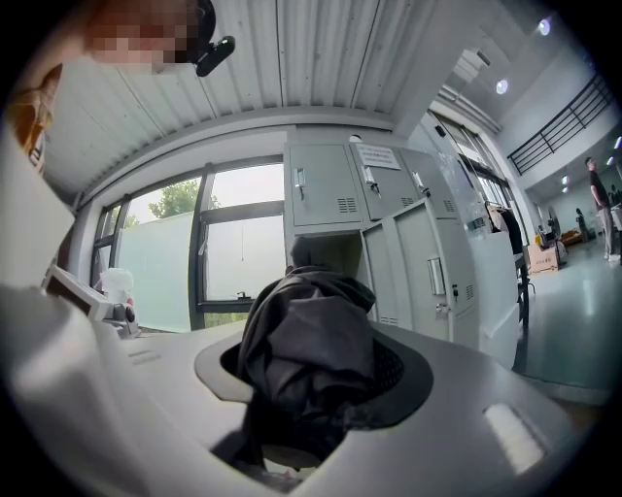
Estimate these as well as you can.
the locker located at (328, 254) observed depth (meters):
0.898
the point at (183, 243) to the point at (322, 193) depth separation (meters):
0.641
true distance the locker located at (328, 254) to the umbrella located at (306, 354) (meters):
0.847
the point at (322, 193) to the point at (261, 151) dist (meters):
1.351
